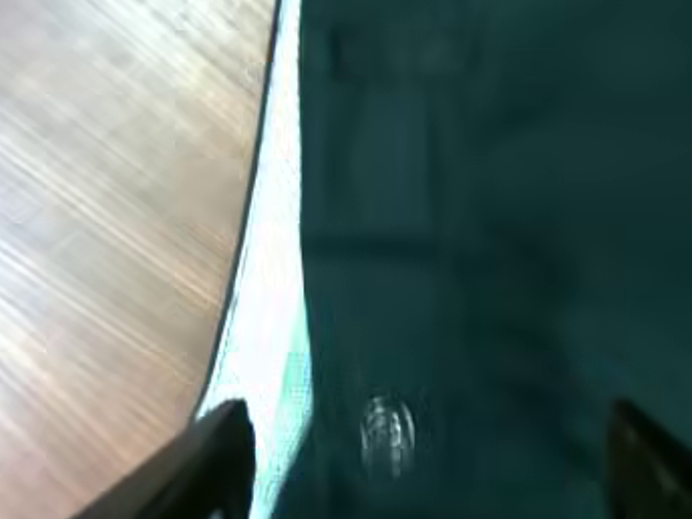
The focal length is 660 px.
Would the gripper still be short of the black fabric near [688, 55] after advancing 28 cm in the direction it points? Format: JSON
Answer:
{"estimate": false}
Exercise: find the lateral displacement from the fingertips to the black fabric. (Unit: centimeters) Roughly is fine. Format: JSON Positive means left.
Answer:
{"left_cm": -7}
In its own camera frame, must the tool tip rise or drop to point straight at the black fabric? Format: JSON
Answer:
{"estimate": "up"}
